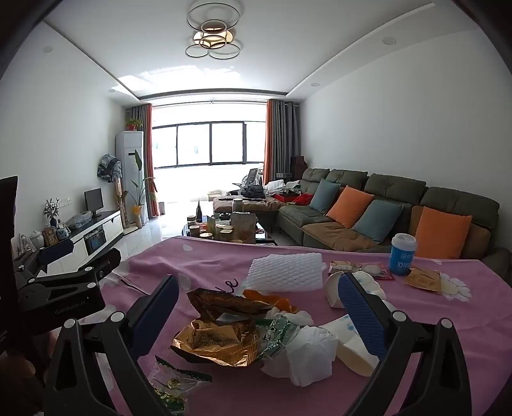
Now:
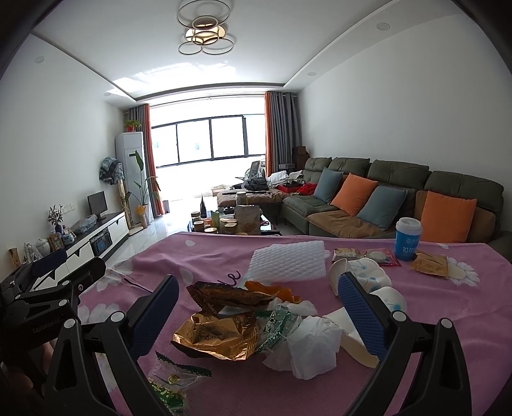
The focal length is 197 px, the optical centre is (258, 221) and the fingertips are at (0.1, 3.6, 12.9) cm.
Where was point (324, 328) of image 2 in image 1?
[320, 338]
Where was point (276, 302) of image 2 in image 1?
[274, 311]
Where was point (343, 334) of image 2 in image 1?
[339, 344]
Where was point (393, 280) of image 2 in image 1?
[387, 293]
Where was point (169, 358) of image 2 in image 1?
[169, 362]
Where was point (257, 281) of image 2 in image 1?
[255, 290]
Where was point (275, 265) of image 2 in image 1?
[273, 275]
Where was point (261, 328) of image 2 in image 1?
[261, 336]
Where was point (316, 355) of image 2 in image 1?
[313, 363]
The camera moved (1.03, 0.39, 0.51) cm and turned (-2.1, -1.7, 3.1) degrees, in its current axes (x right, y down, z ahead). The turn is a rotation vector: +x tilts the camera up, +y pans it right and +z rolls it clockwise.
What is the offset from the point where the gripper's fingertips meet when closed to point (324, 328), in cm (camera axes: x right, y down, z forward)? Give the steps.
Match in image 1: (320, 338)
Lens distortion: too large to triangulate
Depth by eye ≈ 14.7 cm
Right of the camera ≈ 5.8 cm
Down from the camera ≈ 9.4 cm
From the fingertips = (right, down, depth) − fingertips = (5.8, 9.4, 14.7) − (0.1, 3.6, 12.9) = (5.7, 5.8, 1.8) cm
Would the fingertips close on that exact spot? no
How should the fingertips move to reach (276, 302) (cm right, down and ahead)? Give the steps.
Match in image 1: (274, 311)
Lens distortion: small
With the camera's turn undone = (274, 311) rotated by (2.1, 1.7, -3.1) degrees = (284, 302)
Parallax in x = 284 − 276 = 8 px, too small to triangulate
Depth by eye ≈ 20.9 cm
Right of the camera ≈ 2.1 cm
Down from the camera ≈ 9.1 cm
From the fingertips = (right, down, depth) − fingertips = (2.1, 9.1, 20.9) − (0.1, 3.6, 12.9) = (2.0, 5.5, 8.0) cm
Would the fingertips close on that exact spot? no
